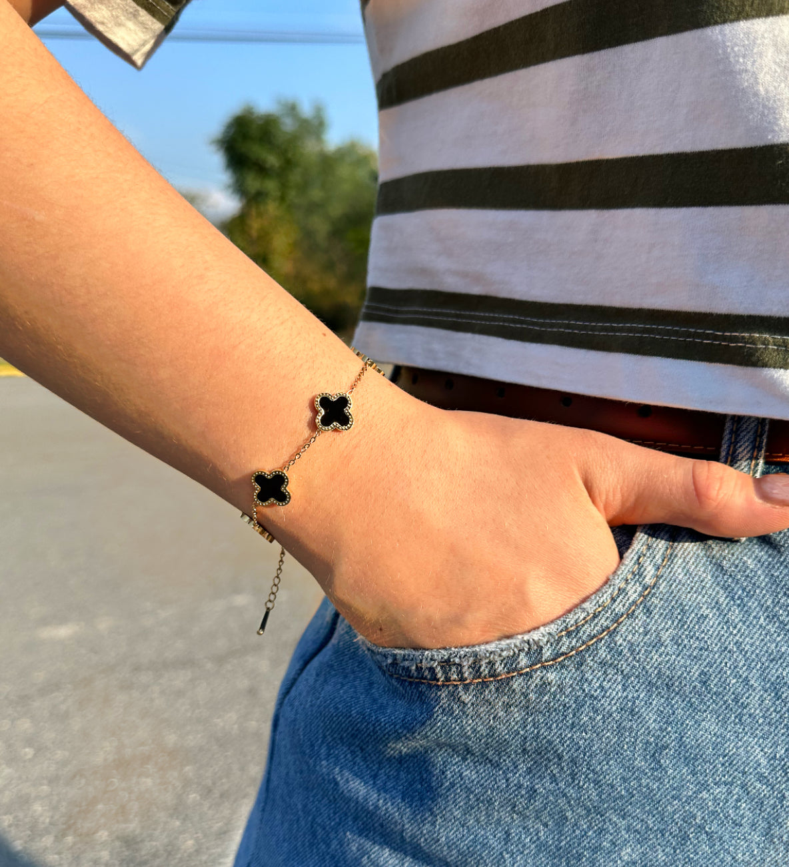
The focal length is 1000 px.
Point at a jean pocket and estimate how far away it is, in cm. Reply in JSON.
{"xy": [544, 636], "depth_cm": 28.5}
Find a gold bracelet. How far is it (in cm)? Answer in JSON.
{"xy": [280, 479], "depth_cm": 29.6}
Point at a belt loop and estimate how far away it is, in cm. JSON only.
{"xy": [745, 443], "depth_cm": 30.1}
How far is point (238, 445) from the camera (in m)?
0.29
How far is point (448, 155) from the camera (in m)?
0.36
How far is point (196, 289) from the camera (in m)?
0.28
